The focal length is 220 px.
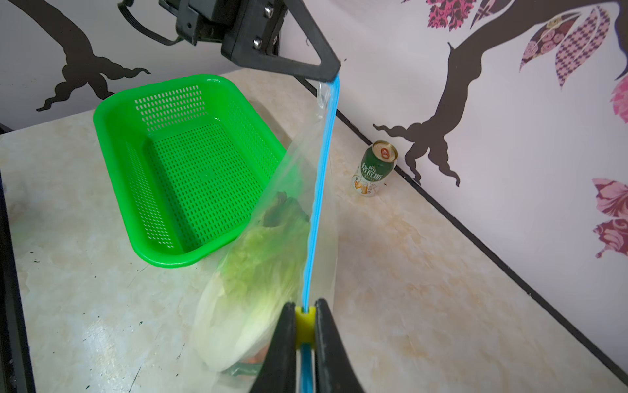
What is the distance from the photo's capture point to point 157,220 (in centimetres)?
37.8

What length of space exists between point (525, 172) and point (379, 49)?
38.5 centimetres

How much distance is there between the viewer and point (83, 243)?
368mm

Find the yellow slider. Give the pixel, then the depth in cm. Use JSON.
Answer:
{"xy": [304, 323], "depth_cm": 8.4}

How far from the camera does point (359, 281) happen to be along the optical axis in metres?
0.406

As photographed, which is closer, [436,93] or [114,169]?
[114,169]

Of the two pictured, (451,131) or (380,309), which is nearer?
(380,309)

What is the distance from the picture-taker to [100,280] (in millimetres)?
344

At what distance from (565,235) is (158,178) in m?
0.789

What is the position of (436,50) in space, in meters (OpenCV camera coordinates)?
(0.265, -0.255, 0.441)

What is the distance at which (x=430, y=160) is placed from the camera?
0.541 metres

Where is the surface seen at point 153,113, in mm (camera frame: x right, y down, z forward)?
(-329, -148, 480)

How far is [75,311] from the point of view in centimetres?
31.9

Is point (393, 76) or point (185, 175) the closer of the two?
point (185, 175)

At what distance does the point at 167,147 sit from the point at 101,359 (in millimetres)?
361

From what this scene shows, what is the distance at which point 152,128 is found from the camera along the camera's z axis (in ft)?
1.612

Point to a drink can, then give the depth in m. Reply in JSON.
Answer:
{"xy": [374, 170], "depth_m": 0.438}

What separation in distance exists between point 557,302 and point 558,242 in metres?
0.129

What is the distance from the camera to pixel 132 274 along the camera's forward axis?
356 mm
